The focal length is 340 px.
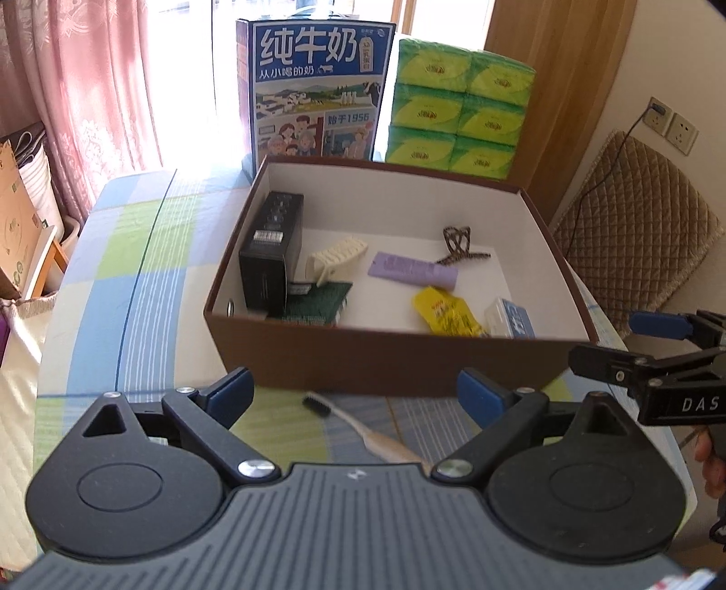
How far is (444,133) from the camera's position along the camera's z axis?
540 millimetres

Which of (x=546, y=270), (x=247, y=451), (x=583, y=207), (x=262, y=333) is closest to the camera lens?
(x=247, y=451)

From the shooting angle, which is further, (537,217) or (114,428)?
(537,217)

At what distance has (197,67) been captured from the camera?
106.3 cm

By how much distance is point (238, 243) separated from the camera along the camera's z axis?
288 millimetres

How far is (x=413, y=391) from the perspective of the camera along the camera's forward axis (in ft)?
1.000

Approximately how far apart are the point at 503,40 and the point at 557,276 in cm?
52.9

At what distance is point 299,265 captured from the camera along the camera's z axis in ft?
1.311

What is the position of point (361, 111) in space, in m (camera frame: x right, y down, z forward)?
(0.009, -0.279, 0.475)

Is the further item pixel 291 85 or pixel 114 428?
pixel 291 85

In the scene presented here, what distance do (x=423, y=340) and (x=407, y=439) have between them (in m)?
0.114

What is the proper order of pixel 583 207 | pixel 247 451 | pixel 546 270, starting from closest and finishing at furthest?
pixel 247 451 → pixel 546 270 → pixel 583 207

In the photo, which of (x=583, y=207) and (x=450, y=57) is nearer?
(x=450, y=57)

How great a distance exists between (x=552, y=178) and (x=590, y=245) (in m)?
0.227

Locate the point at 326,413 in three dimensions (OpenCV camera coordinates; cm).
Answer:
(-2.7, 11.3, 29.6)

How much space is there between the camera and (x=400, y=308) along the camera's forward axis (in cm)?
38.2

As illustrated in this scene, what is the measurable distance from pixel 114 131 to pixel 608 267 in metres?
1.849

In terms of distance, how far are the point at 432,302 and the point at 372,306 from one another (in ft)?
0.221

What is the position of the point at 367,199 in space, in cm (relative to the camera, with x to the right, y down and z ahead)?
(1.4, -11.5, 41.6)

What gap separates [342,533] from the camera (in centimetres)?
4.4

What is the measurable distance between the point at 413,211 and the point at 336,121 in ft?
0.627

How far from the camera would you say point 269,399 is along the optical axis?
0.299m

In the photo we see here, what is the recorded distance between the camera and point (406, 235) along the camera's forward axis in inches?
18.05
